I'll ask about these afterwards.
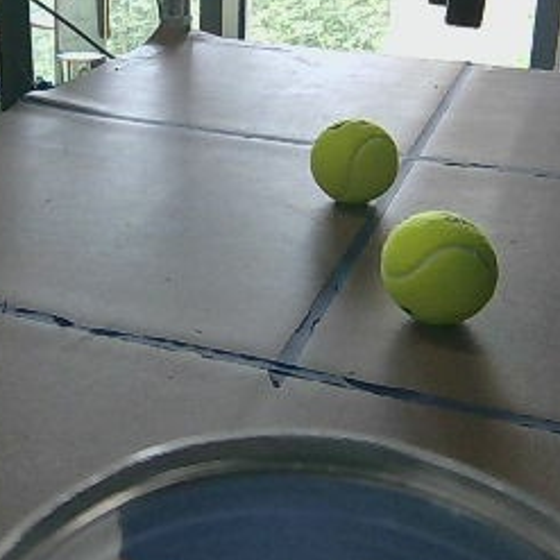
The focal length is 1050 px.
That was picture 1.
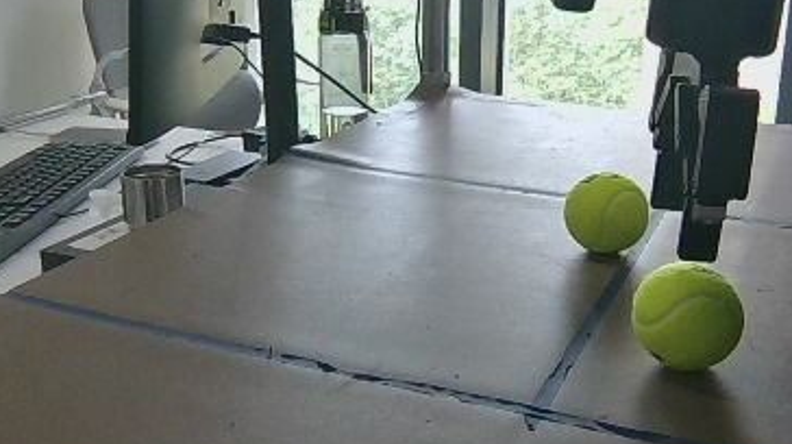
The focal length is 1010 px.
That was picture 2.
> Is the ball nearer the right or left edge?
right
